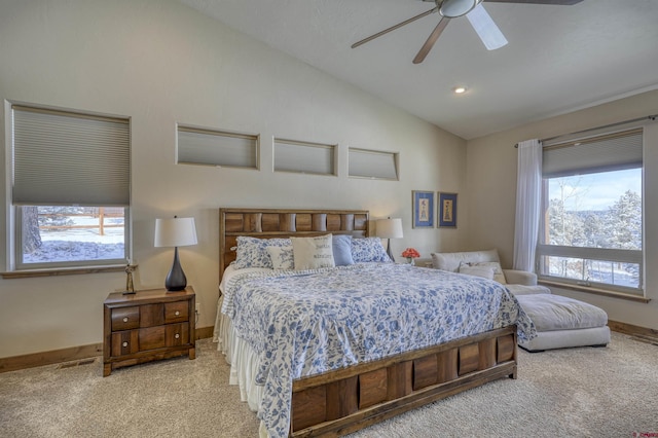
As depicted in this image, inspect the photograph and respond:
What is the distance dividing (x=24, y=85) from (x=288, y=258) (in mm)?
2849

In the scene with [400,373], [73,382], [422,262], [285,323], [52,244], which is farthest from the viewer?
[422,262]

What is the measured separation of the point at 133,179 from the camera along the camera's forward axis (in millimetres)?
3182

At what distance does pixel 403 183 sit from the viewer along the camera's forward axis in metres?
4.88

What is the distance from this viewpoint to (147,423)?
200 centimetres

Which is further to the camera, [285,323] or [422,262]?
[422,262]

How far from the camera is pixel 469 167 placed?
18.1 ft

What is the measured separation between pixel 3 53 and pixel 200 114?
163 centimetres

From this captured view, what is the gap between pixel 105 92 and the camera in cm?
305

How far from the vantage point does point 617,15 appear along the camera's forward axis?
103 inches

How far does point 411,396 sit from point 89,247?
11.0 feet

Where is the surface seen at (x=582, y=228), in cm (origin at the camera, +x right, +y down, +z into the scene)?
(332, 13, 405)

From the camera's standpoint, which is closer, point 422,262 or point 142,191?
point 142,191

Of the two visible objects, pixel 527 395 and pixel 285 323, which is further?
pixel 527 395

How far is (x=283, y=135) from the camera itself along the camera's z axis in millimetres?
3926

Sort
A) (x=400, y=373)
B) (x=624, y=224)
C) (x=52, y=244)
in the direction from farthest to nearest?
1. (x=624, y=224)
2. (x=52, y=244)
3. (x=400, y=373)

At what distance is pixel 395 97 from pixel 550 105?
202 cm

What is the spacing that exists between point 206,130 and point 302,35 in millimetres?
1543

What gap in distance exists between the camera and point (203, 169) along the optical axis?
3498 millimetres

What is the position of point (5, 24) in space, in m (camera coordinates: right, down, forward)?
(-2.83, -1.70, 2.70)

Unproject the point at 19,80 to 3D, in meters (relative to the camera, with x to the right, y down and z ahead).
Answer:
(-2.76, -1.23, 2.76)

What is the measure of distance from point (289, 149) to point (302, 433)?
317 centimetres

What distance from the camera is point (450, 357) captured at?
2303 mm
